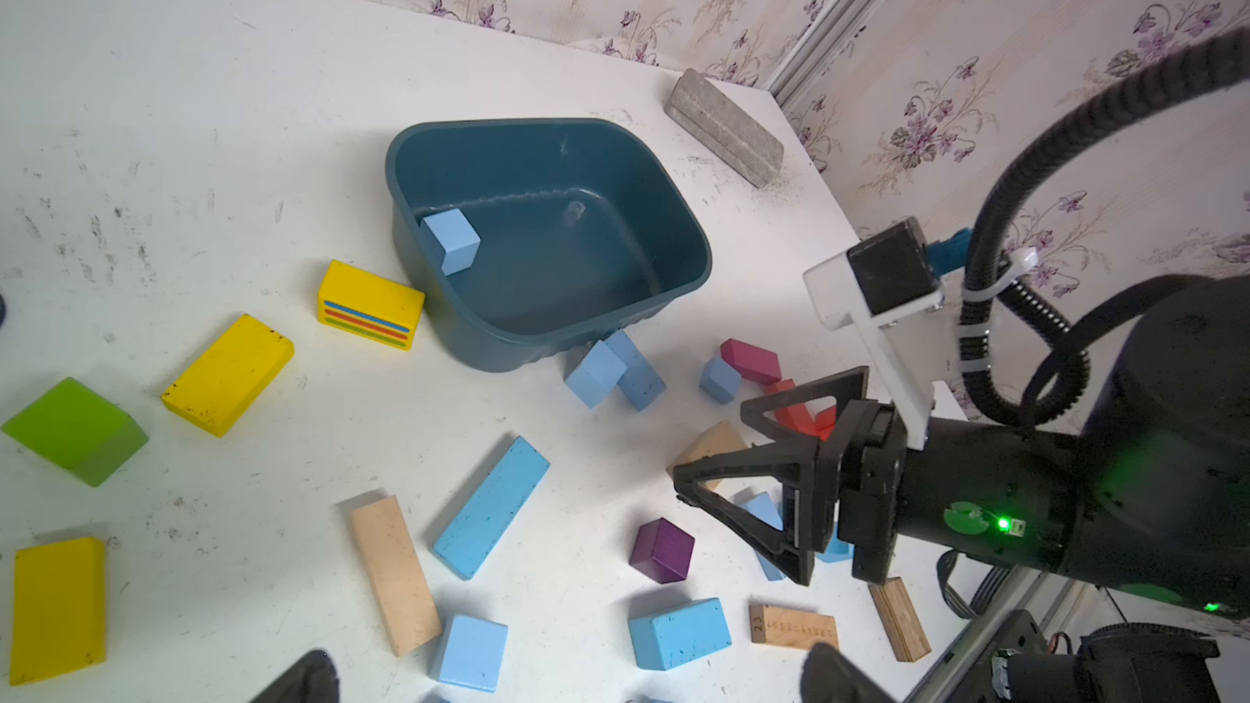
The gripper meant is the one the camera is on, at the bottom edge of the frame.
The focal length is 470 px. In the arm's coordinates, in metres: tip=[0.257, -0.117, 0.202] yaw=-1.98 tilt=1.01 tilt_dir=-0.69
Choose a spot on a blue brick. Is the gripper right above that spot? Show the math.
Blue brick: pixel (465, 664)
Where the gripper would land: (435, 670)
Offset right in the image ~ 0.014 m
Offset up in the image ~ 0.002 m
Image right, in the arm's axes = (cos(yaw), sin(yaw)) = (cos(-1.98), sin(-1.98)) = (-0.398, -0.917)
Image up, in the arm's axes = (-sin(yaw), cos(yaw)) = (0.917, -0.398)
Move = offset right * image right + offset up * image up = 0.014 * (-0.398, -0.917) + 0.002 * (0.917, -0.398) = (-0.004, -0.014) m
Target = tip + move = (0.257, -0.117) + (-0.004, -0.014) = (0.253, -0.131) m
Length of the move = sqrt((-0.004)**2 + (-0.014)**2) = 0.015 m
Lined up (within 0.02 m)? 0.015 < 0.02, so yes
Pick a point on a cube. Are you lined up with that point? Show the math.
Cube: pixel (70, 426)
Where the gripper would land: (435, 670)
Offset right in the image ~ -0.168 m
Offset up in the image ~ 0.089 m
Image right, in the arm's axes = (cos(yaw), sin(yaw)) = (cos(-1.98), sin(-1.98)) = (-0.398, -0.917)
Image up, in the arm's axes = (-sin(yaw), cos(yaw)) = (0.917, -0.398)
Move = offset right * image right + offset up * image up = -0.168 * (-0.398, -0.917) + 0.089 * (0.917, -0.398) = (0.148, 0.119) m
Target = tip + move = (0.257, -0.117) + (0.148, 0.119) = (0.405, 0.002) m
Length of the move = sqrt(0.148**2 + 0.119**2) = 0.190 m
Lined up (within 0.02 m)? 0.190 >= 0.02, so no
